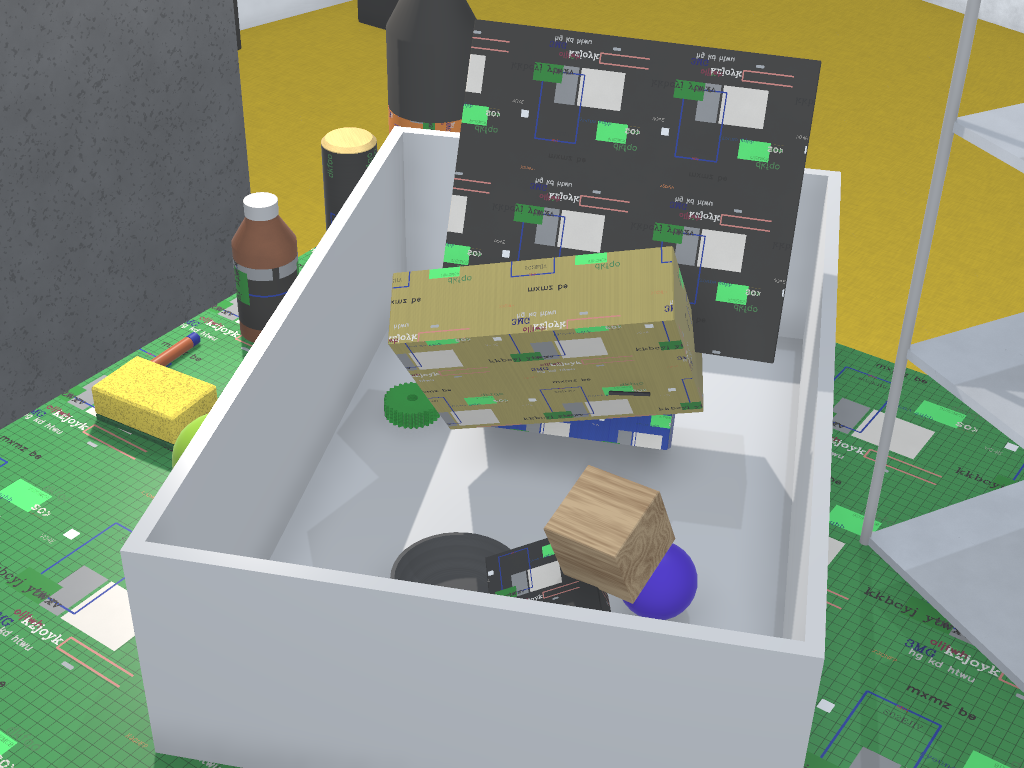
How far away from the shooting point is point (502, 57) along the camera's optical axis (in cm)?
109.0

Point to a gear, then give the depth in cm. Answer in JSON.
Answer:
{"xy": [409, 407], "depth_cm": 122.4}

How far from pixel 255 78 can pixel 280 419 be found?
300.8 centimetres

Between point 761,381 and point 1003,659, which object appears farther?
point 761,381

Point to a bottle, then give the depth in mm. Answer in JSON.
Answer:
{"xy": [262, 262], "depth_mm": 1284}

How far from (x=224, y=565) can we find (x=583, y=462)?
16.73 inches

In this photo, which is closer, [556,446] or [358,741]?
[358,741]

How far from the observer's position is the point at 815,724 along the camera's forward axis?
965mm

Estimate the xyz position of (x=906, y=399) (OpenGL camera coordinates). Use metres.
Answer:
(0.346, -0.014, -1.279)

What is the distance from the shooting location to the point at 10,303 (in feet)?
4.978

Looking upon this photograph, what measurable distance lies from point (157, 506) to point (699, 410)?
1.430 feet

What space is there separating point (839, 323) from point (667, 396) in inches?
75.55

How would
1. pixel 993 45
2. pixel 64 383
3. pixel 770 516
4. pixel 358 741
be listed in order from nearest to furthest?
pixel 358 741 → pixel 770 516 → pixel 64 383 → pixel 993 45

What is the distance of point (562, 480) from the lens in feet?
3.839

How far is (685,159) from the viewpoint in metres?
1.078

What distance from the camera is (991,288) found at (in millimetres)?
3059

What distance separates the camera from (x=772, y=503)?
1151mm

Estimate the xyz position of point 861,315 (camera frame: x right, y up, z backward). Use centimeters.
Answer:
(70.9, 13.9, -295.9)

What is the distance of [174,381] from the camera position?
1.221 meters
